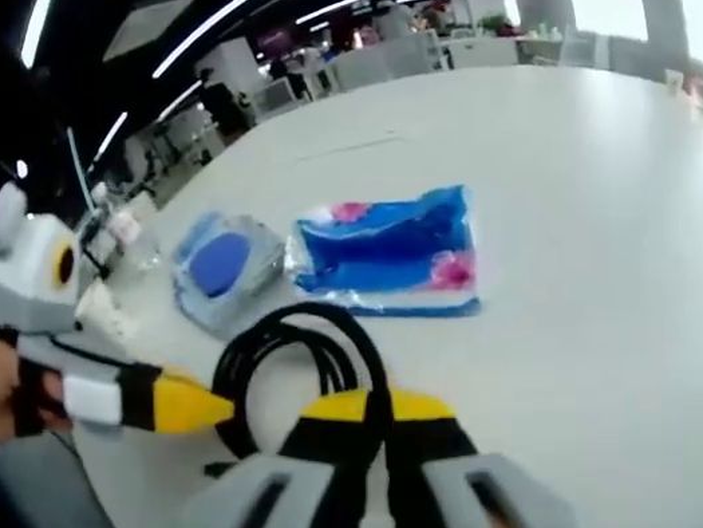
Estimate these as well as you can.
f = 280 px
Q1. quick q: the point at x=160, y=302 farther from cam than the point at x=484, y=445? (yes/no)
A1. Yes

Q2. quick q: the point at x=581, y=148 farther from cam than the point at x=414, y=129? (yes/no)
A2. No

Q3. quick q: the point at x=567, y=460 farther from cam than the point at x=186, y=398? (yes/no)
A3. No

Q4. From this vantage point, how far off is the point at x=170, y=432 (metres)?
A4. About 0.099 meters

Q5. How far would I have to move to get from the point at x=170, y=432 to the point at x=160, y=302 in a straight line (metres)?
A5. About 0.260 meters

